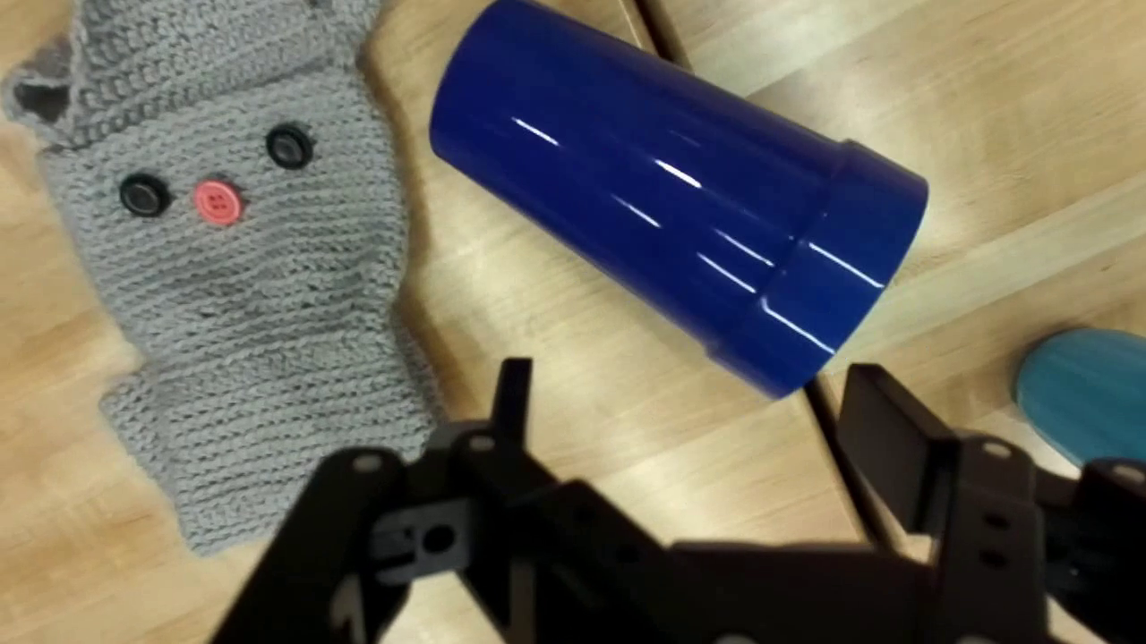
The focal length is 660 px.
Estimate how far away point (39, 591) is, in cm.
35.2
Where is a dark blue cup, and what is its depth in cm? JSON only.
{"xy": [662, 179], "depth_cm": 19.0}
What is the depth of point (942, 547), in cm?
8.8
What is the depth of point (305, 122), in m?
0.261
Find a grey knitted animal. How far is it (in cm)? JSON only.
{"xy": [260, 296], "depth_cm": 27.7}
